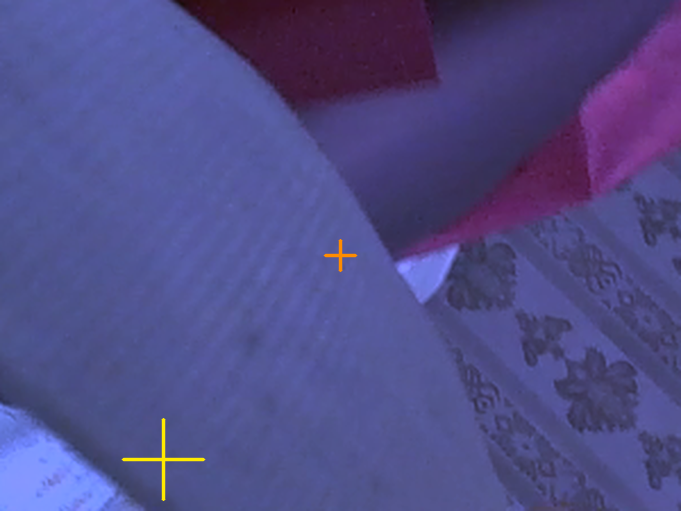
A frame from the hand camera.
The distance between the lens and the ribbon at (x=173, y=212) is 6 cm.
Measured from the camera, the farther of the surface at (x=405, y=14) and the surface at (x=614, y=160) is the surface at (x=614, y=160).
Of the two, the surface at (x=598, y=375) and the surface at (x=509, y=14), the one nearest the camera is the surface at (x=509, y=14).
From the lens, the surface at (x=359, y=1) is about 12 cm away.
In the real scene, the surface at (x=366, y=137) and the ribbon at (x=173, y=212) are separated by 8 cm, point to point.
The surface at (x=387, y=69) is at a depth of 12 cm.
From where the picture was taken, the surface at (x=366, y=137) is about 14 cm away.
